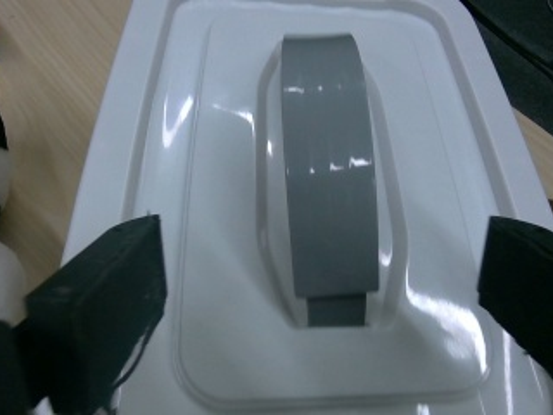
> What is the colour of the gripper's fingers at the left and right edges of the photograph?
Black
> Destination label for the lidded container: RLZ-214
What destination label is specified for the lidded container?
The specified destination label is RLZ-214.
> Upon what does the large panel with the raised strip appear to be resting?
It appears to be resting on a wooden surface.
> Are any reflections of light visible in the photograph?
Yes, bright reflections are visible on the glossy surfaces.
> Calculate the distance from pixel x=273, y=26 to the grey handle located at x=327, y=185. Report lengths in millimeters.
Roughly 115 mm.
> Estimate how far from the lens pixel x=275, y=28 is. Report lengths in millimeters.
183 mm, roughly.
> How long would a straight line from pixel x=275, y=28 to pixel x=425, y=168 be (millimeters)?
100 mm or so.
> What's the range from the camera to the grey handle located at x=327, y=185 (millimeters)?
Close to 106 mm.
